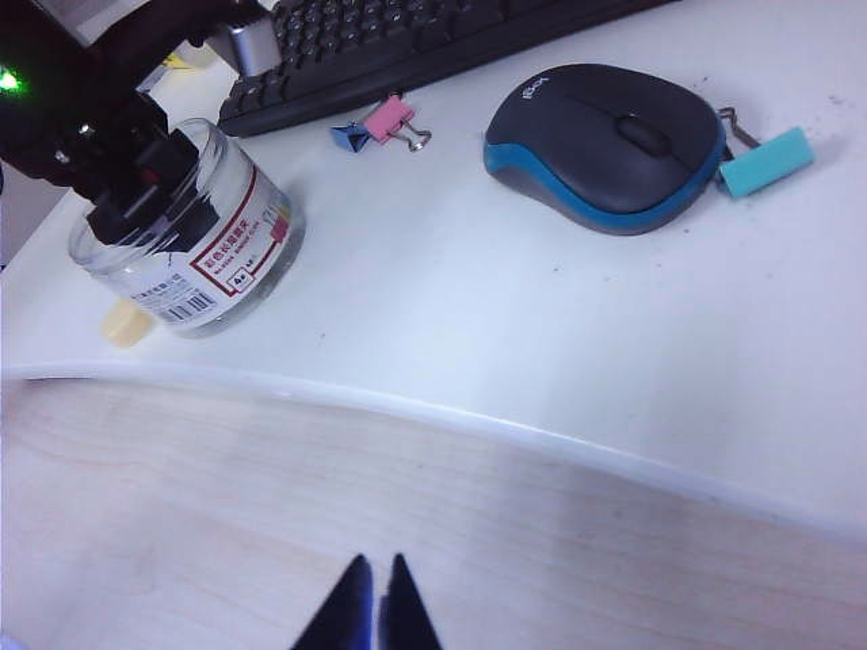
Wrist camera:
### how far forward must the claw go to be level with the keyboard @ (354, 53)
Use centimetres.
35.7cm

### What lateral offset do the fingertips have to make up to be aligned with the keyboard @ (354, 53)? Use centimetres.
5.3cm to the left

